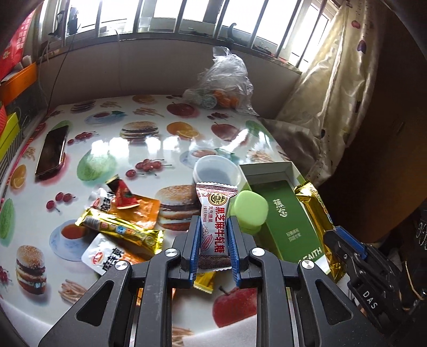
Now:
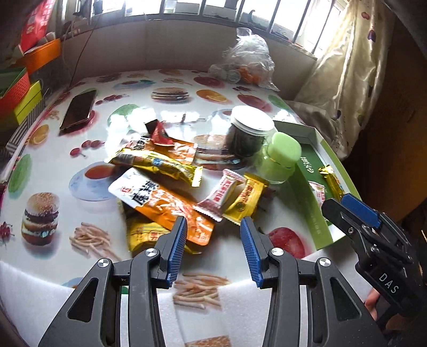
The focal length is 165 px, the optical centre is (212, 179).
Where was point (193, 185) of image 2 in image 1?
[155, 252]
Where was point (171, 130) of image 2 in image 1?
[137, 181]
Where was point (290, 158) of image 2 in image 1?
[254, 222]
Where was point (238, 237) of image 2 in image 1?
[199, 296]
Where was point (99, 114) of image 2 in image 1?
[70, 158]
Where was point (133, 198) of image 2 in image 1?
[103, 268]
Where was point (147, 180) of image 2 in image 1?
[114, 247]
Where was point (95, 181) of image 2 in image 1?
[71, 241]
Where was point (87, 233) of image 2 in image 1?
[72, 289]
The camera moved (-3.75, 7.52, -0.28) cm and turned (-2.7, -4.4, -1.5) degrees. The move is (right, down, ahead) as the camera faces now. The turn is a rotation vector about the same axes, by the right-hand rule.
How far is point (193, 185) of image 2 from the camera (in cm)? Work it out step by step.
Same point in image 1: (155, 252)
Lens distortion: too large to triangulate
Depth by eye: about 19.9 cm
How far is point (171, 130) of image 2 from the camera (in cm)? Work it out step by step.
Same point in image 1: (137, 181)
Lens distortion: too large to triangulate
Depth by eye: about 27.2 cm
